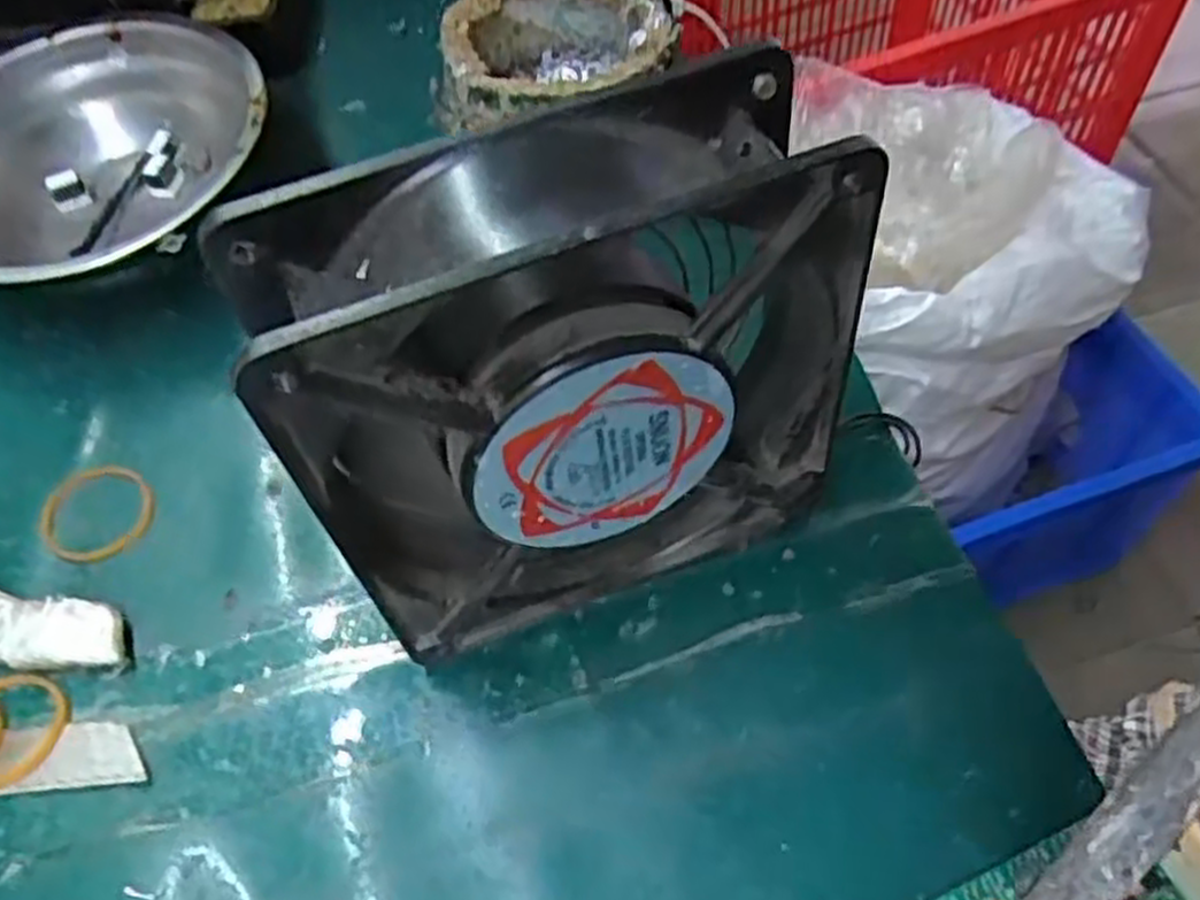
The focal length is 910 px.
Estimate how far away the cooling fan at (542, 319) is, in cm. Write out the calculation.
Edges: (237, 392), (885, 190)
Actual span ≈ 15.5 cm
Span in pixels = sqrt((885 - 237)^2 + (392 - 190)^2) = 679 px
Distance from the camera = focal length * actual span / span in pixels = 910 * 15.5 / 679 = 20.8 cm
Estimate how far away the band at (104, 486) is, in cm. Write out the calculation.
Edges: (39, 515), (155, 515)
Actual span ≈ 3.5 cm
Span in pixels = 155 - 39 = 116 px
Distance from the camera = focal length * actual span / span in pixels = 910 * 3.5 / 116 = 27.5 cm
